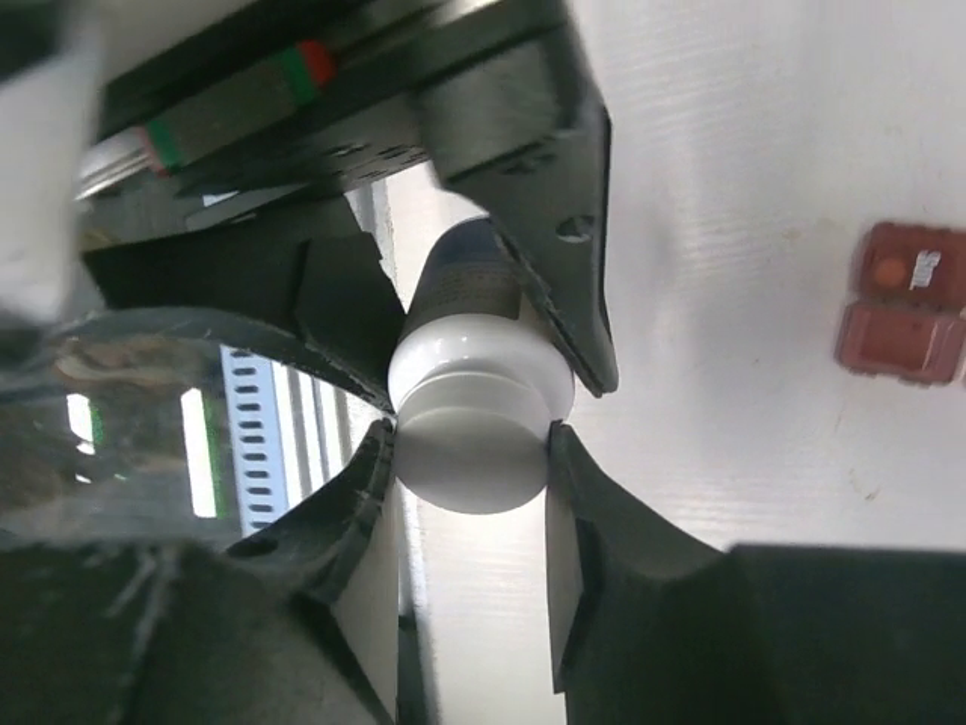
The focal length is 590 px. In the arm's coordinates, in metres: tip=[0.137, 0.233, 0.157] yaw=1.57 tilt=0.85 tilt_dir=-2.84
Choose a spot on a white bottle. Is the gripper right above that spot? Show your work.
White bottle: at (480, 381)
Where the gripper would land: (479, 436)
Error right in the image ~ 0.004 m
Error up in the image ~ 0.015 m
Image right, in the arm's axes = (cos(yaw), sin(yaw)) = (cos(1.57), sin(1.57)) = (0.001, 1.000)
Image up, in the arm's axes = (-sin(yaw), cos(yaw)) = (-1.000, 0.001)
Move = error right * image right + error up * image up = 0.004 * (0.001, 1.000) + 0.015 * (-1.000, 0.001) = (-0.015, 0.004) m
Target = tip + move = (0.137, 0.233) + (-0.015, 0.004) = (0.122, 0.237) m
Length of the move = sqrt((-0.015)**2 + 0.004**2) = 0.016 m
Lined up (within 0.02 m)? 0.016 < 0.02, so yes
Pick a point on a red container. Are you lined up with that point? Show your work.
Red container: at (913, 346)
Where the gripper would land: (479, 436)
Error right in the image ~ 0.130 m
Error up in the image ~ 0.019 m
Image right, in the arm's axes = (cos(yaw), sin(yaw)) = (cos(1.57), sin(1.57)) = (0.001, 1.000)
Image up, in the arm's axes = (-sin(yaw), cos(yaw)) = (-1.000, 0.001)
Move = error right * image right + error up * image up = 0.130 * (0.001, 1.000) + 0.019 * (-1.000, 0.001) = (-0.019, 0.130) m
Target = tip + move = (0.137, 0.233) + (-0.019, 0.130) = (0.118, 0.363) m
Length of the move = sqrt((-0.019)**2 + 0.130**2) = 0.131 m
Lined up (within 0.02 m)? 0.131 >= 0.02, so no
